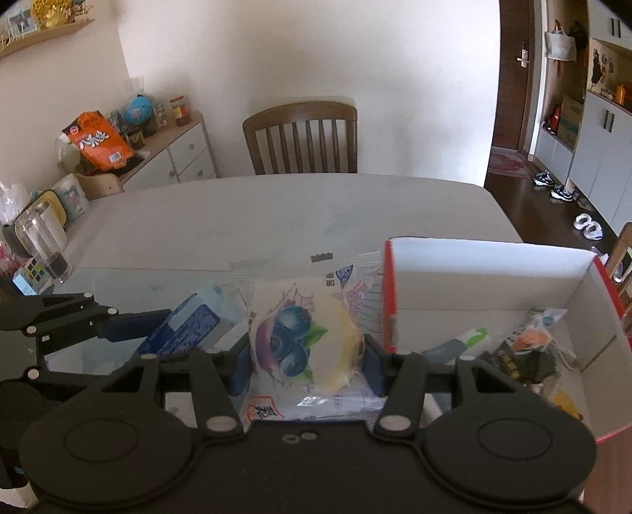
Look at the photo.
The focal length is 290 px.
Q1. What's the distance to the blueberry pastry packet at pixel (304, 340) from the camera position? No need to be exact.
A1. roughly 112 millimetres

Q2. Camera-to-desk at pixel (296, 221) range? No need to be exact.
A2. roughly 485 millimetres

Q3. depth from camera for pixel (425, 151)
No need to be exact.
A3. roughly 1068 millimetres

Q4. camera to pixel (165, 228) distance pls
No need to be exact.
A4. roughly 525 millimetres

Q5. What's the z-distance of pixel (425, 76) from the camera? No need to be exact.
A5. roughly 843 millimetres

